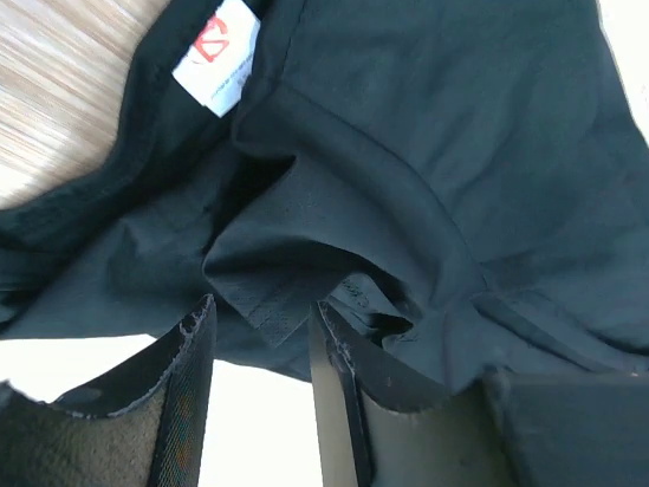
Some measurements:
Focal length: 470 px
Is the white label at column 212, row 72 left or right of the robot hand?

left

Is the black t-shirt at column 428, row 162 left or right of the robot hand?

right

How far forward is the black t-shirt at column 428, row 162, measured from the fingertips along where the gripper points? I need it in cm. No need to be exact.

around 7cm

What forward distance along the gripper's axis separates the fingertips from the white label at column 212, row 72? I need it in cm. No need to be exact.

around 5cm

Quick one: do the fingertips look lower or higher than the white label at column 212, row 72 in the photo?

lower

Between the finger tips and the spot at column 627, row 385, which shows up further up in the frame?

the finger tips

